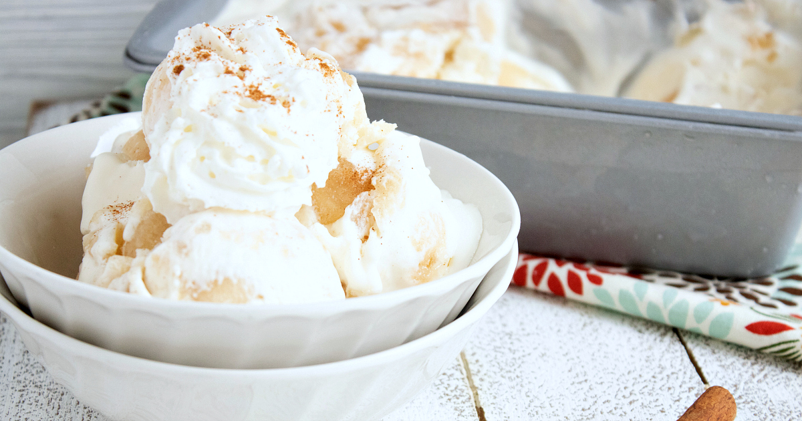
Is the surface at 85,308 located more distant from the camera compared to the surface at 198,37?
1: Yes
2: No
2: No
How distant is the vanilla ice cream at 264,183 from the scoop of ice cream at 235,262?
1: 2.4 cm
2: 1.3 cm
1: 2.4 cm
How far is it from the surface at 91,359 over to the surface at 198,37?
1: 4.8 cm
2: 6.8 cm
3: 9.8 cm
3: 9.8 cm
